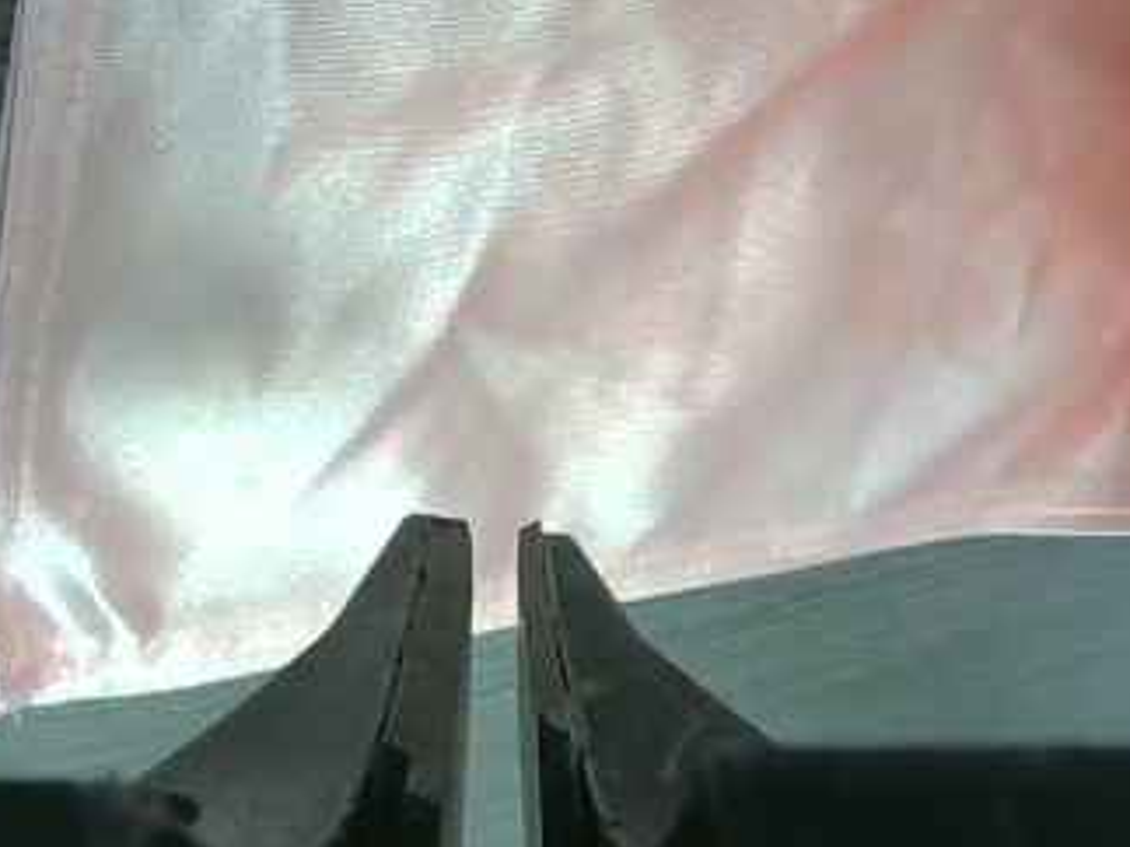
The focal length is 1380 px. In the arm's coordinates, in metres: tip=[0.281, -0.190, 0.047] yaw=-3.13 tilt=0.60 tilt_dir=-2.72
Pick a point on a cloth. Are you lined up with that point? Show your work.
Cloth: at (729, 61)
Spot straight below the gripper: (334, 379)
Offset right in the picture: about 0.058 m
Offset up in the picture: about 0.030 m
Picture right, in the arm's axes = (cos(yaw), sin(yaw)) = (cos(-3.13), sin(-3.13)) = (-1.000, -0.012)
Picture up, in the arm's axes = (-sin(yaw), cos(yaw)) = (0.012, -1.000)
Move = offset right * picture right + offset up * picture up = 0.058 * (-1.000, -0.012) + 0.030 * (0.012, -1.000) = (-0.058, -0.031) m
New position = tip + move = (0.281, -0.190) + (-0.058, -0.031) = (0.223, -0.221) m
Distance to move = sqrt((-0.058)^2 + (-0.031)^2) = 0.066 m
Lined up (within 0.02 m)? 0.066 >= 0.02, so no
